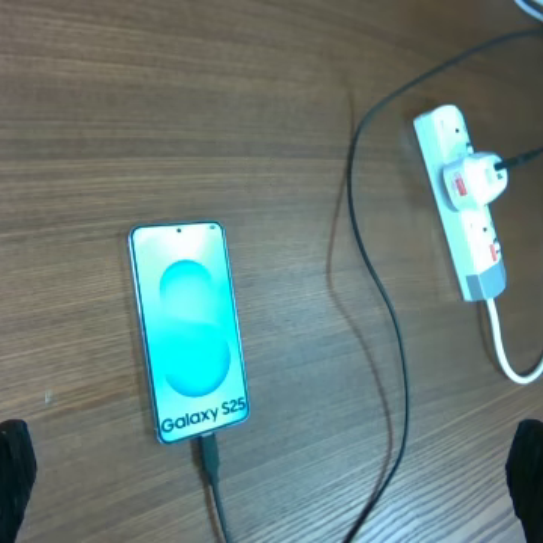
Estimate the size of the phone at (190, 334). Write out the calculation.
True size: about 14.3 cm
Endpoints: (175, 223), (204, 431)
Size in pixels = sqrt((204 - 175)^2 + (431 - 223)^2) = 210 px
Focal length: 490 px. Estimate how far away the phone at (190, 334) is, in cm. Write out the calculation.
Distance from the camera = focal length * true size / size in pixels = 490 * 14.3 / 210 = 33.4 cm
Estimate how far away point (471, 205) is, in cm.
47.6
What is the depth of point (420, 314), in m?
0.480
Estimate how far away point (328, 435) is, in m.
0.403
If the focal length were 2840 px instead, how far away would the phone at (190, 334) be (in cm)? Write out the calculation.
Distance from the camera = focal length * true size / size in pixels = 2840 * 14.3 / 210 = 193.4 cm
